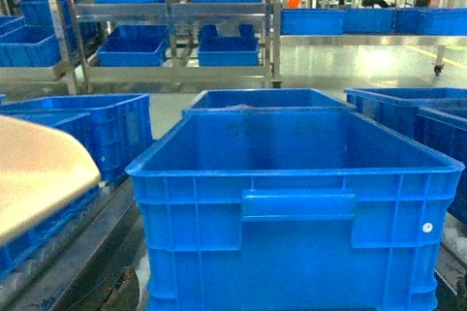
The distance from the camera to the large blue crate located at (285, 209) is 346mm.
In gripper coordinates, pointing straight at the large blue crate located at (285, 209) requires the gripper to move down.
